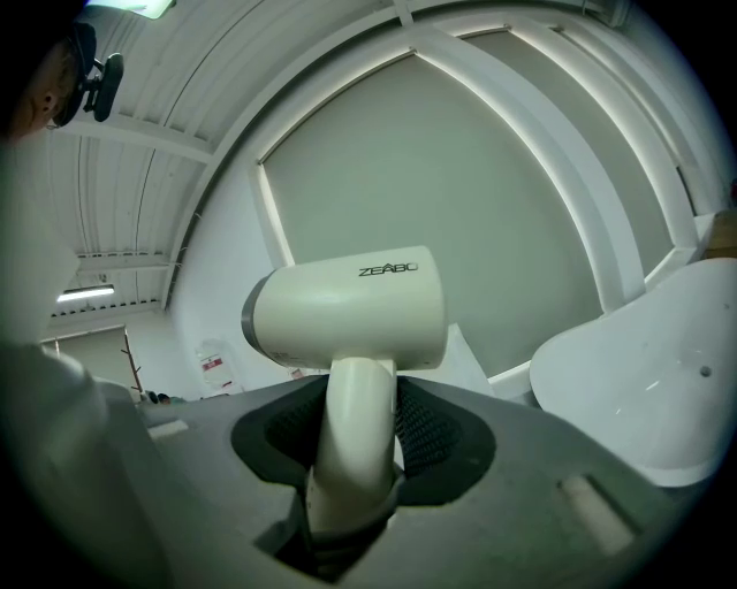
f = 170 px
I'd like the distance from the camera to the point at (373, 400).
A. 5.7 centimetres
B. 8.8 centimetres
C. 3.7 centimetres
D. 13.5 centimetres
B
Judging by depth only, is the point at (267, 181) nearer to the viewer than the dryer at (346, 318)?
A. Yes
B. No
B
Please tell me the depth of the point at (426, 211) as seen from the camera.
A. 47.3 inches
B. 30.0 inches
B
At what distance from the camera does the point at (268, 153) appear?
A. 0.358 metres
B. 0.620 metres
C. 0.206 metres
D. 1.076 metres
D
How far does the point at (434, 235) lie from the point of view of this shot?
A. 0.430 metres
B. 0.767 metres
B
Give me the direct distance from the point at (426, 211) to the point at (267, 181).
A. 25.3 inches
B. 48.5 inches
B
